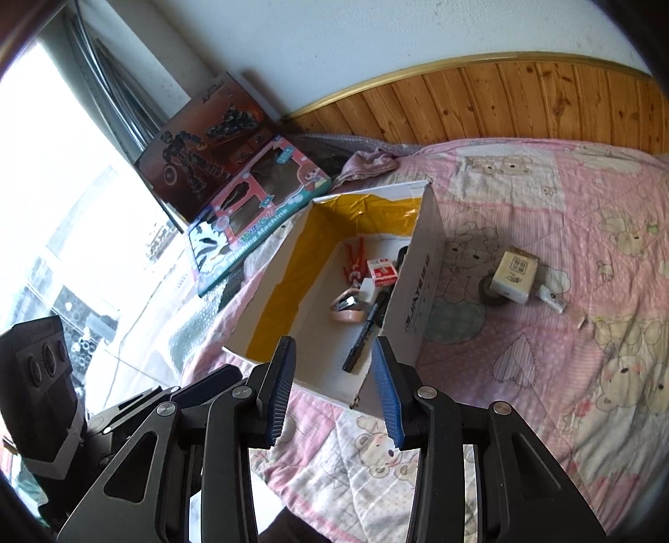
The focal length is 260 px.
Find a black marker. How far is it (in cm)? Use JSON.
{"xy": [354, 353], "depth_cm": 35.5}
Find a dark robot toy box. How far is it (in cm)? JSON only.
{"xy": [210, 140], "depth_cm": 69.3}
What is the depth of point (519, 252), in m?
0.287
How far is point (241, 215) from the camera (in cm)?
71.0
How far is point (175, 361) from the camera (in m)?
0.609
